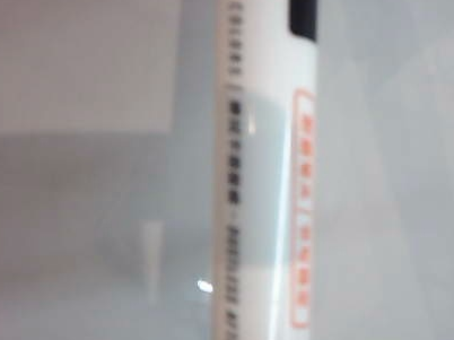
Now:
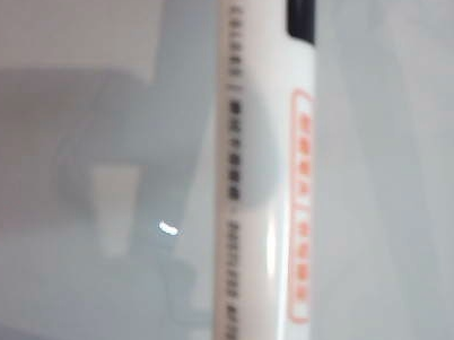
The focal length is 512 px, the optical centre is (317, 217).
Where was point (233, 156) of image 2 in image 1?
moved
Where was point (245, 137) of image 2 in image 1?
moved
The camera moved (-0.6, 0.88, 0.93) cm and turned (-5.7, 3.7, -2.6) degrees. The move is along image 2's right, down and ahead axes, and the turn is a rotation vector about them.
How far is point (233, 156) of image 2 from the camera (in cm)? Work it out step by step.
Match in image 1: it moved, so can't triangulate
Depth ≈ 8.0 cm
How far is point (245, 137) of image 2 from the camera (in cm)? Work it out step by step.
Match in image 1: it moved, so can't triangulate
Depth ≈ 8.0 cm
